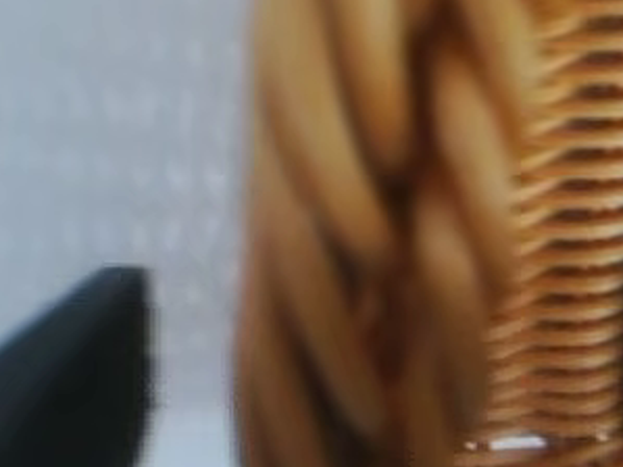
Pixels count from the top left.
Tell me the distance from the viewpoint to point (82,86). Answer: 0.137 metres, roughly.
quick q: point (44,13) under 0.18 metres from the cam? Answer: Yes
